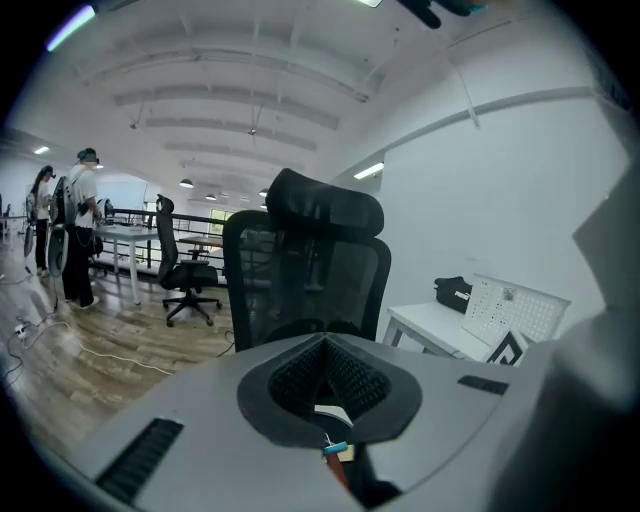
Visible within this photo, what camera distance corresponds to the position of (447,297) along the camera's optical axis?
26.84 inches

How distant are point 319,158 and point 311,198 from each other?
4121 mm

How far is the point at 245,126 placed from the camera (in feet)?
9.73

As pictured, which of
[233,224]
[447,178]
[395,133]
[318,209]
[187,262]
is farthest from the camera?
[395,133]

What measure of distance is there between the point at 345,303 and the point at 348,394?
1.311 ft

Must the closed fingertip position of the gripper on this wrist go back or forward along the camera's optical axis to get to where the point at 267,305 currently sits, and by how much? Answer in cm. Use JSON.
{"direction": "forward", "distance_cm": 24.6}

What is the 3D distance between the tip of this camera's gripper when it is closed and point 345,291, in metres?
0.37

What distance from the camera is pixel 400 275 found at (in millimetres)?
1201

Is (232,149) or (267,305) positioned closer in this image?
(267,305)

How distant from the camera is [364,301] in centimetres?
49.6

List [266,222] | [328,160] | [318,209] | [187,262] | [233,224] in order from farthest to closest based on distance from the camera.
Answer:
[328,160] > [187,262] > [318,209] > [266,222] > [233,224]

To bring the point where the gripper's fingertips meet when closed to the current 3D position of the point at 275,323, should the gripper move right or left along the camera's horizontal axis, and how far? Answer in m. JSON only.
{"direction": "left", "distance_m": 0.131}

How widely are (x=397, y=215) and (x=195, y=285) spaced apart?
1.98 metres

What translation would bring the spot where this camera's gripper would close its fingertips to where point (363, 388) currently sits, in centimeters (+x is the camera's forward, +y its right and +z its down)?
(-4.8, 1.2, 1.4)

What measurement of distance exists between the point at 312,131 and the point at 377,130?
2388mm

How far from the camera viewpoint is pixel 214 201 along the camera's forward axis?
4.78m

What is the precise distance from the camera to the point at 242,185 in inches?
190.97

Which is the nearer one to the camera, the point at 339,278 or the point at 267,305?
the point at 267,305

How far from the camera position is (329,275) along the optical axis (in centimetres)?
44.7

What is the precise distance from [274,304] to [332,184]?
3.10 metres

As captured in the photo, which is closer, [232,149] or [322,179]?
[322,179]

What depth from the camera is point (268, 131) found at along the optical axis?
3230 millimetres

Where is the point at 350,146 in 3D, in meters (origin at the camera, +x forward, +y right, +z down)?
(2.169, 0.440, -1.845)

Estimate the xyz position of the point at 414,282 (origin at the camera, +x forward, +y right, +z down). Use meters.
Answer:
(1.064, 0.698, 0.193)

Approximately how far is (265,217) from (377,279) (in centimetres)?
41.5

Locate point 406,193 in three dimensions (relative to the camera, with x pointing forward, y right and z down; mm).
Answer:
(1212, 744, -579)

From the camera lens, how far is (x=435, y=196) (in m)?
0.95
